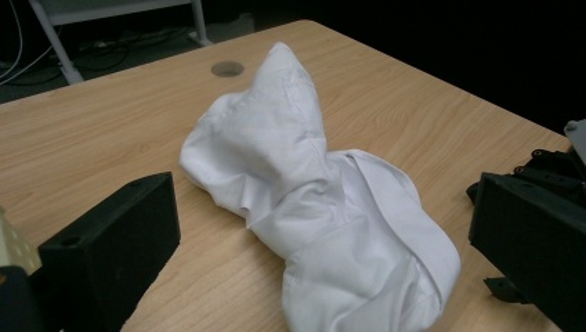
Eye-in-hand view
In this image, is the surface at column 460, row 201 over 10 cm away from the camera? Yep.
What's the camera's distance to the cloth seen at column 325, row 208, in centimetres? Roughly 22.2 cm.
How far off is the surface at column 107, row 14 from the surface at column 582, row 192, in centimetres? Roughly 192.6 cm.
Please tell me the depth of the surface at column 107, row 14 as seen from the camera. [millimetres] Roughly 1526 mm.
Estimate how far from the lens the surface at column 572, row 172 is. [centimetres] Roughly 24.1 cm.
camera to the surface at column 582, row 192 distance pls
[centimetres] Roughly 22.9 cm.
